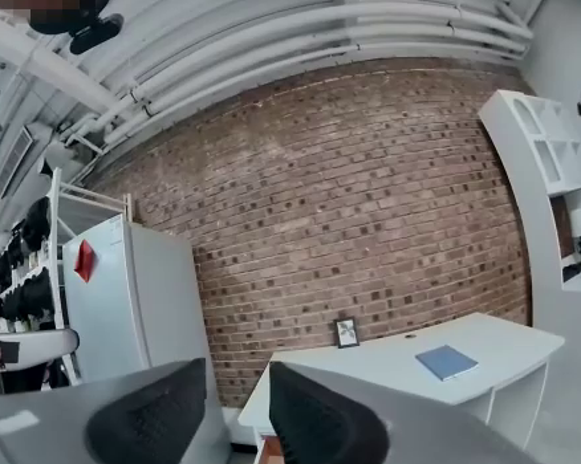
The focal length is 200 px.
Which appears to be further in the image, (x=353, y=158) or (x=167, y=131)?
(x=167, y=131)

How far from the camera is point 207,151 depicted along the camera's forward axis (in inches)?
49.90

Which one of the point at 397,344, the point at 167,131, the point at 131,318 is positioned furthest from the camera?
the point at 167,131

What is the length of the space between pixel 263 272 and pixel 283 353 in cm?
47.0

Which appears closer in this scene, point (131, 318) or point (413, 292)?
point (131, 318)

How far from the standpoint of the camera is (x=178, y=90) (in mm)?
1084

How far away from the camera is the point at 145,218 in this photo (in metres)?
1.23

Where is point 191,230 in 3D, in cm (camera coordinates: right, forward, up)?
(-62.7, 117.8, 2.6)

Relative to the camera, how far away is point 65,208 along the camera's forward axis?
0.77 m

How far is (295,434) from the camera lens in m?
0.07

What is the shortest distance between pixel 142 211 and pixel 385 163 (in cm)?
165.6

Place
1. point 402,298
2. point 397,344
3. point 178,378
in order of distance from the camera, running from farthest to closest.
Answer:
1. point 402,298
2. point 397,344
3. point 178,378

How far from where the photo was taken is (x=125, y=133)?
1.14m

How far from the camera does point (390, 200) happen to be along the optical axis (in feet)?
3.61

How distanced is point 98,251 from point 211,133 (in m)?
1.09

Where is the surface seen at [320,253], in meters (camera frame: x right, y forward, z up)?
(0.161, 1.085, -0.114)

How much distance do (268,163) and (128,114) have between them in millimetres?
1103

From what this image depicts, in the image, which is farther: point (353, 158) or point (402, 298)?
point (353, 158)

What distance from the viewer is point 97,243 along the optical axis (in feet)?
1.84

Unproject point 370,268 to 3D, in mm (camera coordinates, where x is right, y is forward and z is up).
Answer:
(426, 1050, -181)

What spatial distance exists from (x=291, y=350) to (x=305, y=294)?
327 mm

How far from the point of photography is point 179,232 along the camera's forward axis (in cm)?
118.4

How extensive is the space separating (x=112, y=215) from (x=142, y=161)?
53.1cm
